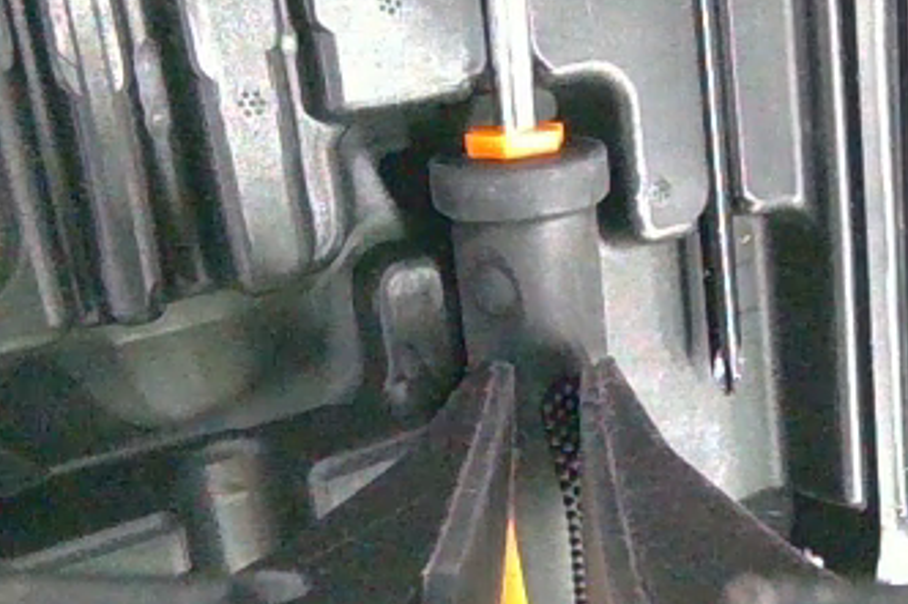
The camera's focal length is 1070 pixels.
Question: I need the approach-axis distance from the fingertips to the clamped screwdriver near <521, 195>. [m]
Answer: Around 0.009m forward.

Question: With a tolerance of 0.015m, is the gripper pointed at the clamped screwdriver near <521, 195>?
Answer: nope

